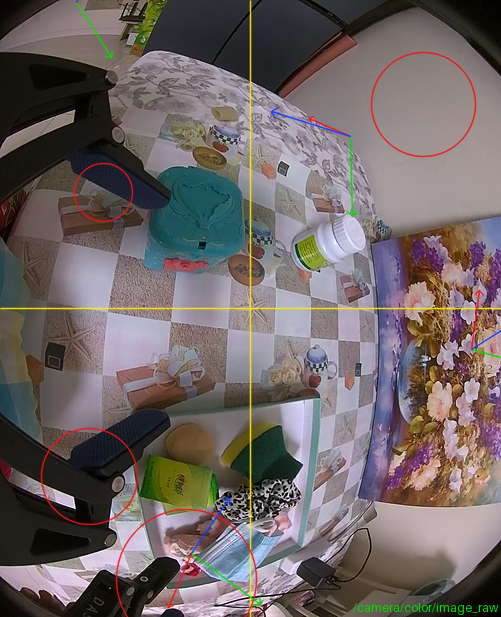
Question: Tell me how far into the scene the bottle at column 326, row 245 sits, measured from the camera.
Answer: ~0.278 metres

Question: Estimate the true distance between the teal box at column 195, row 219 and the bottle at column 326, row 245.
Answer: ~0.180 metres

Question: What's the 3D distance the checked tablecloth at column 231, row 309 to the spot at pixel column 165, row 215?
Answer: ~0.143 metres

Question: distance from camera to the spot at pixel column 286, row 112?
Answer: ~0.438 metres

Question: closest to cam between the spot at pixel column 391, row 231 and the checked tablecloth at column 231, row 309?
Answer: the checked tablecloth at column 231, row 309

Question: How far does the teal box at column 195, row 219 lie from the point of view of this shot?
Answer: ~0.175 metres

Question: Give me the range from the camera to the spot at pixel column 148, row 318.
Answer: ~0.231 metres

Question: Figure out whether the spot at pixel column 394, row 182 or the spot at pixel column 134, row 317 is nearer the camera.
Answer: the spot at pixel column 134, row 317

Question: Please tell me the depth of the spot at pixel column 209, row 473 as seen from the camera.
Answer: ~0.190 metres

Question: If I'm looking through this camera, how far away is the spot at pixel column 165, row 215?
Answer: ~0.165 metres

